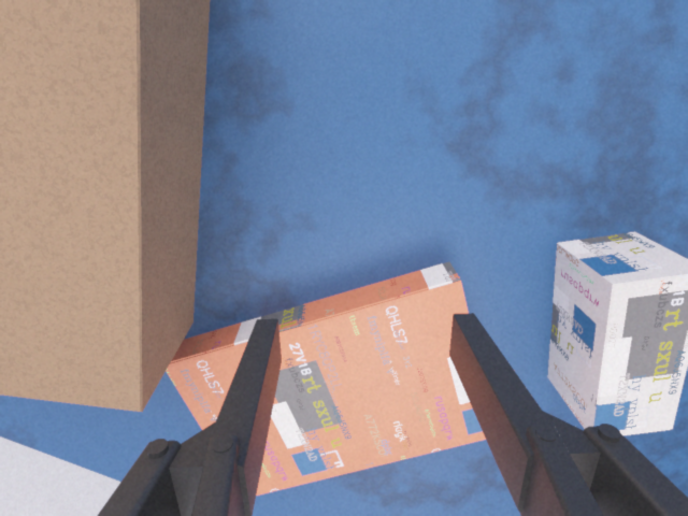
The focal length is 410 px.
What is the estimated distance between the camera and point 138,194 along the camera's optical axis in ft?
0.525

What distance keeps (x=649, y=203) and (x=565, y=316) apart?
8.5 cm

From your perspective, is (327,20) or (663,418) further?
(663,418)

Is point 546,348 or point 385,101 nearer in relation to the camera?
point 385,101

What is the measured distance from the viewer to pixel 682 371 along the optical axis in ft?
0.766

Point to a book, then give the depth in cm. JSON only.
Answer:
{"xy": [347, 378], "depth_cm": 27.2}

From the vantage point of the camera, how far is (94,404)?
20.1 centimetres

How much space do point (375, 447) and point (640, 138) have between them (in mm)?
261

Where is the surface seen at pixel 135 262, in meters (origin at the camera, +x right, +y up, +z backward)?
(-0.087, -0.002, -0.172)

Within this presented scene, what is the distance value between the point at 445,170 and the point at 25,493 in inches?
64.26

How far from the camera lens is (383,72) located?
221mm

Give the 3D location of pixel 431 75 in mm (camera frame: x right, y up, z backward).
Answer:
(47, 98, -222)

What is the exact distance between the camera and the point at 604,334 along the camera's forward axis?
0.735 feet

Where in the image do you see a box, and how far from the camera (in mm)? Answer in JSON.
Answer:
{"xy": [619, 331], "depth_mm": 221}

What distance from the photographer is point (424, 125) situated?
0.232m

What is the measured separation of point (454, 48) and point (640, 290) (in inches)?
6.21

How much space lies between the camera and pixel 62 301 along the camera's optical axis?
0.178 m

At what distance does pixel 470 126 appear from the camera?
0.765ft

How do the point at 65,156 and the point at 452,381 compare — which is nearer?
the point at 65,156
